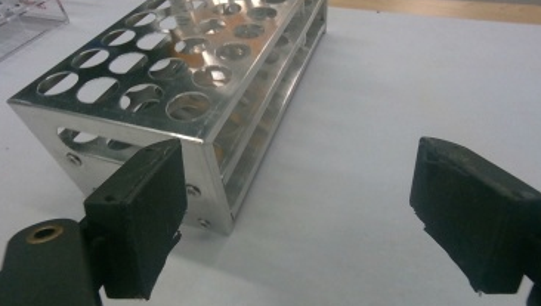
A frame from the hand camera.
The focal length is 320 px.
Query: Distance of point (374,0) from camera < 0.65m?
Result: Yes
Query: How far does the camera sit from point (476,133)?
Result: Approximately 0.220m
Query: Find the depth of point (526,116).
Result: Approximately 0.228m
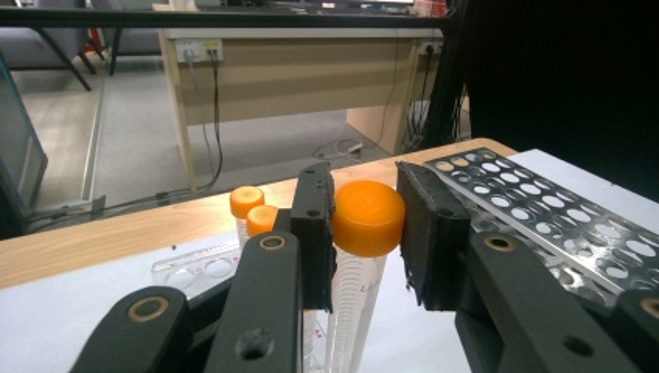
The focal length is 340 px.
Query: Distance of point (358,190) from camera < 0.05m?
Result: No
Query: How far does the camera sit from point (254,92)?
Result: Approximately 1.456m
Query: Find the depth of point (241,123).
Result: Approximately 2.335m
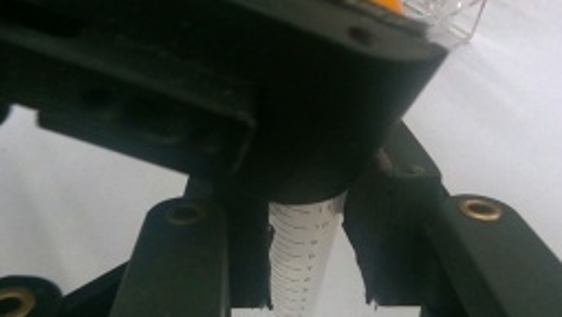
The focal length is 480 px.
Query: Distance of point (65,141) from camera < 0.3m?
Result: Yes
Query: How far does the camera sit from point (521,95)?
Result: Approximately 0.249m
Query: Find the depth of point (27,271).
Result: Approximately 0.184m
